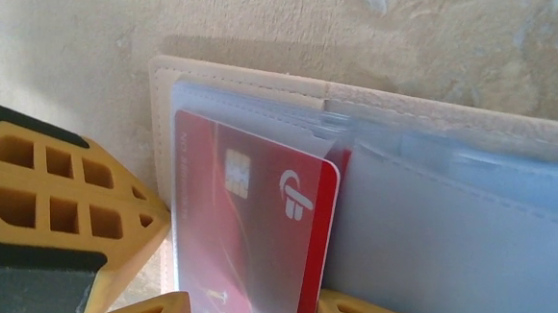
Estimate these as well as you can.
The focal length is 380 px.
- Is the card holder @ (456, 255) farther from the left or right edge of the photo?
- Left
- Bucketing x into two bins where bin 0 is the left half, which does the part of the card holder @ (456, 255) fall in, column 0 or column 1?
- Column 1
